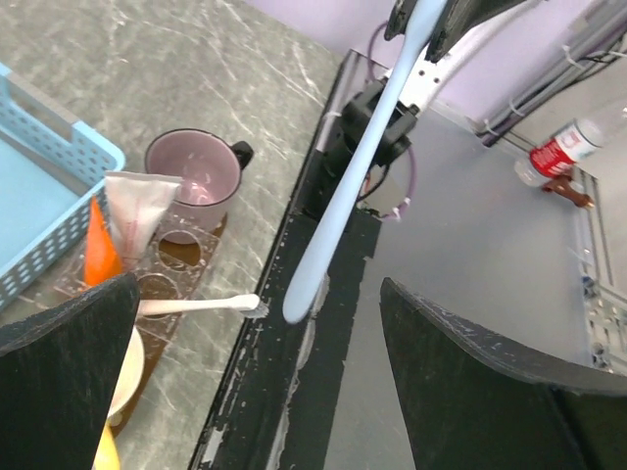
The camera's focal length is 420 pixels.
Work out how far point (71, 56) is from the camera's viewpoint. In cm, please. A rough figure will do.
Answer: 51 cm.
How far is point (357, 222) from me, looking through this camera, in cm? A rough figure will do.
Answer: 58 cm.
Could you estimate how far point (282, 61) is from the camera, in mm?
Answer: 685 mm.
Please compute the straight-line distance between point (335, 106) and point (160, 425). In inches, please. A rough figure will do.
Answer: 20 in.
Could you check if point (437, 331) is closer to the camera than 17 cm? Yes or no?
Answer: Yes.
